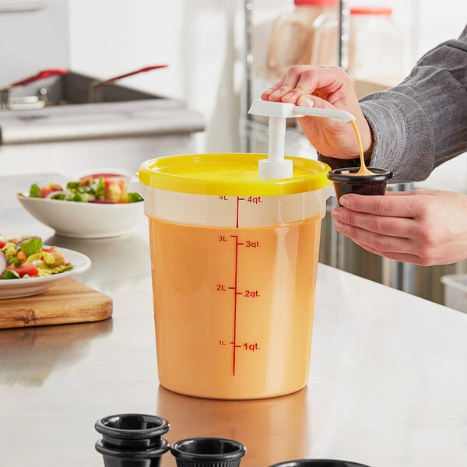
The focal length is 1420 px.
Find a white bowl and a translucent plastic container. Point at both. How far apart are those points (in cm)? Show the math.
White bowl: pixel (82, 216), depth ≈ 207.2 cm
Translucent plastic container: pixel (233, 272), depth ≈ 136.4 cm
Gap across the image ≈ 22.7 cm
Depth gap = 207.2 - 136.4 = 70.8 cm
Distance = sqrt(gap across the image^2 + depth gap^2) = sqrt(22.7^2 + 70.8^2) = 74.4 cm
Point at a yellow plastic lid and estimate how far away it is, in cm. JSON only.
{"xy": [229, 174], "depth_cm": 141.5}
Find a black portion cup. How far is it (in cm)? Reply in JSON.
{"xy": [132, 431], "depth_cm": 117.7}
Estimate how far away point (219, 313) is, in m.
1.380
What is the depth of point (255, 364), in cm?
139.6
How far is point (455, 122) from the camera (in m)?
1.960
